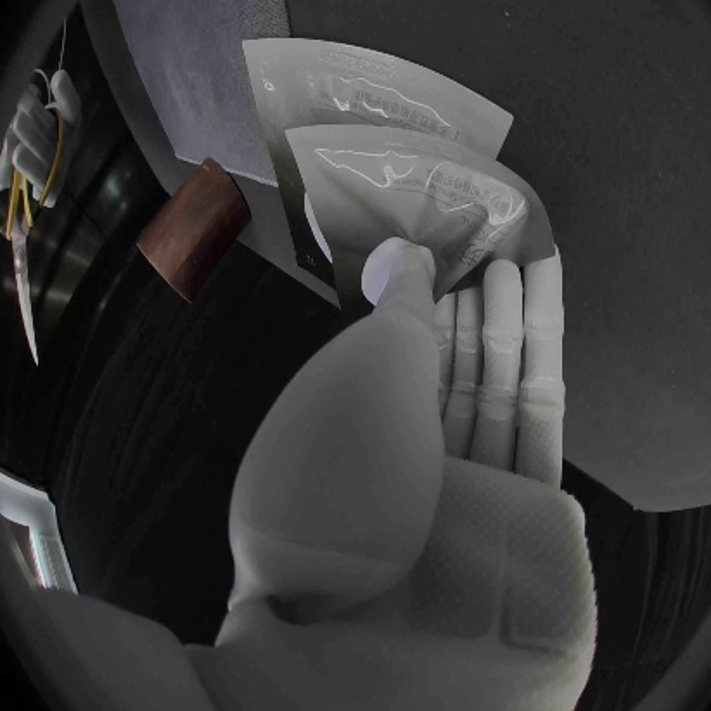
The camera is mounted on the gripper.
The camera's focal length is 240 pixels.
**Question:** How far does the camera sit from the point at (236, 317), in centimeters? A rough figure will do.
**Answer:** 72 cm

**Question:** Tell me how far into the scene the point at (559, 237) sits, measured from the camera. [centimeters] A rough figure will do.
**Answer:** 7 cm

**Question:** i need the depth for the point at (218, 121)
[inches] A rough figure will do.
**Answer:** 6 in

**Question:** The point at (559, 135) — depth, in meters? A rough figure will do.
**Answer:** 0.04 m

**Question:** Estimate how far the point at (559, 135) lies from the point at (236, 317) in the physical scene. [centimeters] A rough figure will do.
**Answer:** 82 cm

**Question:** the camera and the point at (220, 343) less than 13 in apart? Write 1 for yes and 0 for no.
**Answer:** 0

